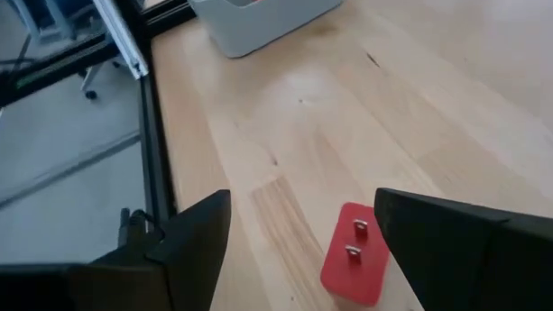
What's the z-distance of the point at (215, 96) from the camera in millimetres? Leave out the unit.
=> 342
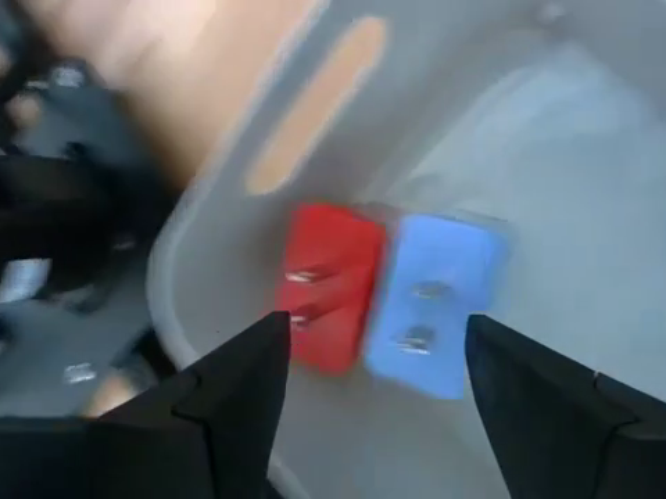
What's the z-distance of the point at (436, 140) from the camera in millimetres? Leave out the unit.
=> 168
